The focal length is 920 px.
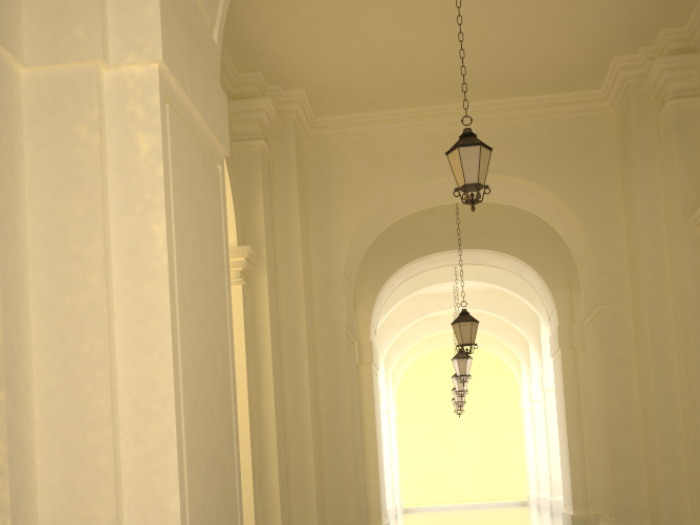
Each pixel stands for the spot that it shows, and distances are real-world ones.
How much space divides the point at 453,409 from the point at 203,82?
34.4m

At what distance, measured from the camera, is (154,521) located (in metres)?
4.54

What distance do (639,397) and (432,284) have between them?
10.9 m

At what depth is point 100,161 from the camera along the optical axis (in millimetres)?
4895

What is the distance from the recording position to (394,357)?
30582 mm

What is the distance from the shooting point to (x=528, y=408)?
110ft

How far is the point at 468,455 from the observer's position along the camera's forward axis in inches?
1518

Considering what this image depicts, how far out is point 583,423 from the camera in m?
16.9

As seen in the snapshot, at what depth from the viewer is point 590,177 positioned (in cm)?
1340

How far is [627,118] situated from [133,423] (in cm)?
982

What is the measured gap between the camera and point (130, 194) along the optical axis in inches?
195

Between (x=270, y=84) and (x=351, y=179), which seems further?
(x=351, y=179)

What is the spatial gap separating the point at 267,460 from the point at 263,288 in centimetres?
217

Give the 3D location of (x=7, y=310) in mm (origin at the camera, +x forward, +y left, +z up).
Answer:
(4509, 1663, -236)

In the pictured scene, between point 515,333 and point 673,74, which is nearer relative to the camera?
point 673,74

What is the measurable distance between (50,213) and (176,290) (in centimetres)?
74

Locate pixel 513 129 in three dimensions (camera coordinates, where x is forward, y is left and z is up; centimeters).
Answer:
(1369, -236, 188)

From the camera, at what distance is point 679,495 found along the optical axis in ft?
37.1

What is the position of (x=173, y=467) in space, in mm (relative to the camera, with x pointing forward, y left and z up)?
(4595, 904, -1039)

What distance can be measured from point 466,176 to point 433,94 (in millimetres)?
3820

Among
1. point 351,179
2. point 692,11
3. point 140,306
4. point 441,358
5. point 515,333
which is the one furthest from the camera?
point 441,358

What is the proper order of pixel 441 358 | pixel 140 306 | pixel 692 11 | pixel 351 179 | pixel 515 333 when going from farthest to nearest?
pixel 441 358, pixel 515 333, pixel 351 179, pixel 692 11, pixel 140 306
